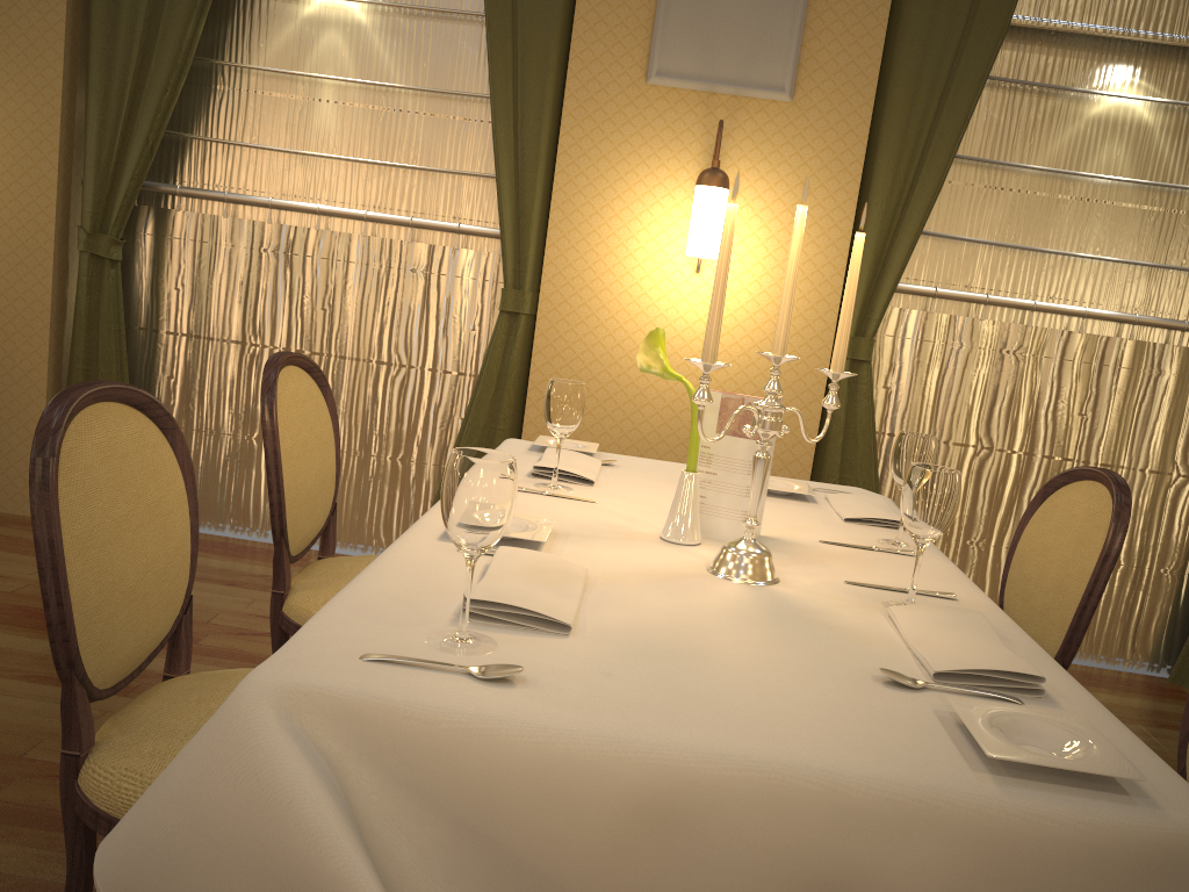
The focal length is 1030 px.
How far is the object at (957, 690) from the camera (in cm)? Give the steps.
Endpoints: (880, 671), (1024, 702)
Actual size ~ 18.2 cm
Size in the image = sqrt((1024 - 880)**2 + (702 - 671)**2) = 147 px
Distance from the camera = focal length * actual size / size in the image = 1030 * 18.2 / 147 = 127.5 cm
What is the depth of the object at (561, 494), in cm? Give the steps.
Endpoints: (517, 488), (595, 499)
Actual size ~ 16.1 cm
Size in the image = sqrt((595 - 517)**2 + (499 - 488)**2) = 79 px
Distance from the camera = focal length * actual size / size in the image = 1030 * 16.1 / 79 = 209.9 cm
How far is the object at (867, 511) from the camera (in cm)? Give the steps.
Endpoints: (826, 499), (899, 511)
Actual size ~ 17.0 cm
Size in the image = sqrt((899 - 826)**2 + (511 - 499)**2) = 74 px
Distance from the camera = focal length * actual size / size in the image = 1030 * 17.0 / 74 = 236.6 cm
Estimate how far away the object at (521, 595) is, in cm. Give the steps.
Endpoints: (473, 585), (577, 611)
Actual size ~ 14.9 cm
Size in the image = sqrt((577 - 473)**2 + (611 - 585)**2) = 107 px
Distance from the camera = focal length * actual size / size in the image = 1030 * 14.9 / 107 = 143.4 cm
